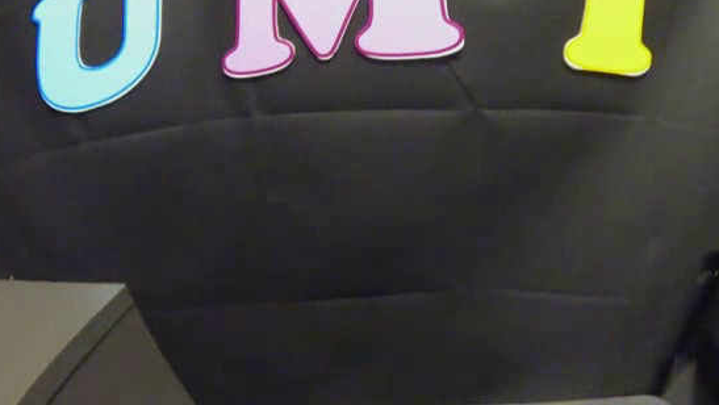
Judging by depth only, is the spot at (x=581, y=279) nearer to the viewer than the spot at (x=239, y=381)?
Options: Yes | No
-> Yes
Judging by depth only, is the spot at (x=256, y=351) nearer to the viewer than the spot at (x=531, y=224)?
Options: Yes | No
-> No
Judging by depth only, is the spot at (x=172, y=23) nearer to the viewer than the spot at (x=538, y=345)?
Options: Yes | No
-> Yes
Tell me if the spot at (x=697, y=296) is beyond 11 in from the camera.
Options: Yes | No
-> Yes
